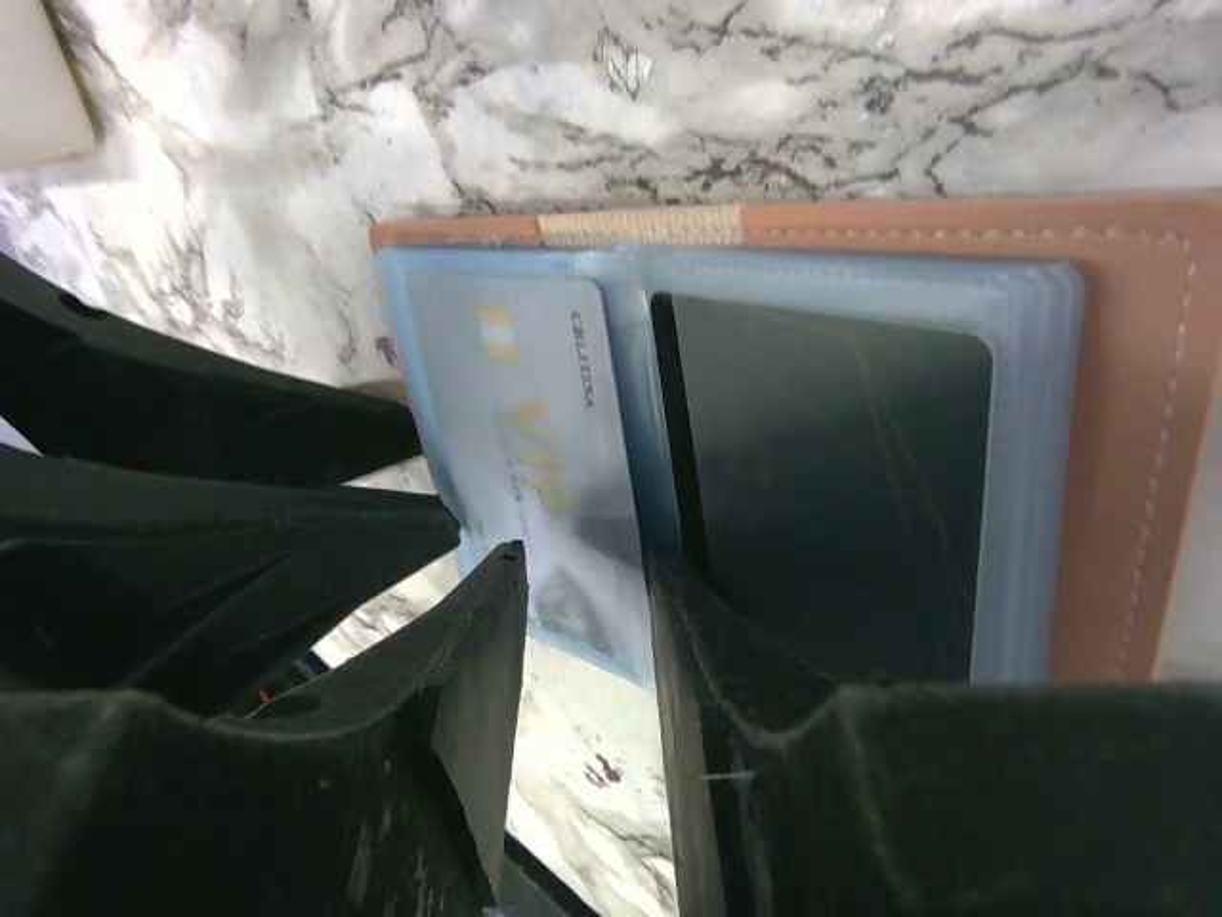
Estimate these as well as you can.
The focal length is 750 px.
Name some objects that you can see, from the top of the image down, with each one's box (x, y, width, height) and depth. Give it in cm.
brown leather wallet: [372, 195, 850, 485]; 7.8 cm
black card: [653, 294, 340, 386]; 10.4 cm

